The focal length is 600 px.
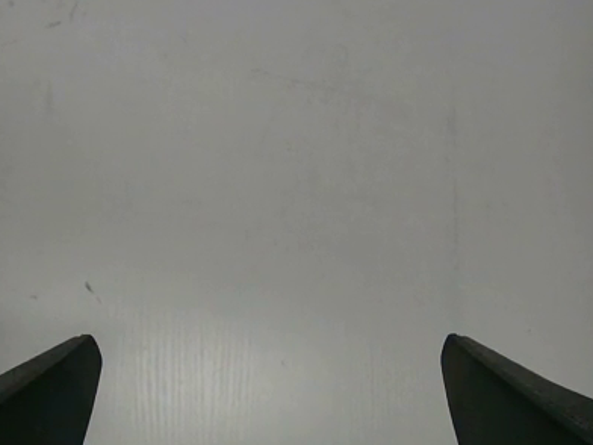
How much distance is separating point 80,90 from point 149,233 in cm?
10.6

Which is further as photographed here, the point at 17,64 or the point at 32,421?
the point at 17,64

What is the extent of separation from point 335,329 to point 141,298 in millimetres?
150

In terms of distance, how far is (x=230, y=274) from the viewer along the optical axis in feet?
1.381

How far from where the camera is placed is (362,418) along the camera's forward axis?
1.460 ft

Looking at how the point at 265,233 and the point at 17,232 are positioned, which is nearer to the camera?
the point at 17,232

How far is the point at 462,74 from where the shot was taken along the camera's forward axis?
22.03 inches

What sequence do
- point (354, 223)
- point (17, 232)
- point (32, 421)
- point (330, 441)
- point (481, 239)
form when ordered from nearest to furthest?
1. point (32, 421)
2. point (17, 232)
3. point (330, 441)
4. point (354, 223)
5. point (481, 239)

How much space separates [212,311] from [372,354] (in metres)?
0.136

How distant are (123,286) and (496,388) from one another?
31.4 centimetres

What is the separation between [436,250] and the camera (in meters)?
0.507

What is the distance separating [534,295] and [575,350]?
0.231 feet

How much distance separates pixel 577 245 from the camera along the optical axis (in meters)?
0.586

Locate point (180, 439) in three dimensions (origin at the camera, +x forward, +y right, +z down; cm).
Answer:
(38.2, -8.0, 14.6)

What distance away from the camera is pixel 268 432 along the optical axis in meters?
0.410

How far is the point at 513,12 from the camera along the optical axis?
60.6 cm

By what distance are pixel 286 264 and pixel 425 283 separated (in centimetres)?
12.9

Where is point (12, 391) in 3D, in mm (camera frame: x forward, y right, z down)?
(99, -51, 30)

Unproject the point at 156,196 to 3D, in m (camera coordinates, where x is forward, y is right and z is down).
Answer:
(0.408, -0.099, -0.017)

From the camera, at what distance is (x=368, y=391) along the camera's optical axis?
0.452m

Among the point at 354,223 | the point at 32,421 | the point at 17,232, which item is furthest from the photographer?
the point at 354,223

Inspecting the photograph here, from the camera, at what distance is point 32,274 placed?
36.2cm

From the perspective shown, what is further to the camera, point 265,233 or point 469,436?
point 265,233
